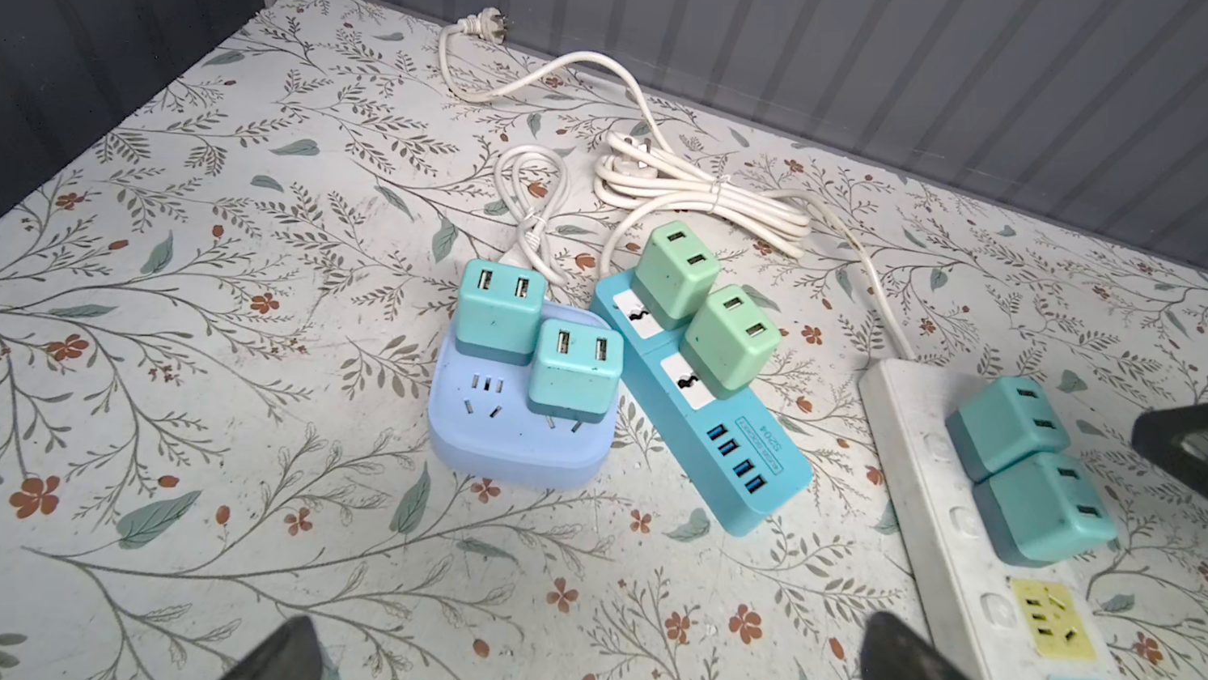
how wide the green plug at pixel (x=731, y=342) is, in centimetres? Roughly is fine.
5 centimetres

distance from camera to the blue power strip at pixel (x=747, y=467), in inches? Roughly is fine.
11 inches

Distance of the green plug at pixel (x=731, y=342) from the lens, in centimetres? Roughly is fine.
28 centimetres

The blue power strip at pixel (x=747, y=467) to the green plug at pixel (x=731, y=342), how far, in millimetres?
63 millimetres

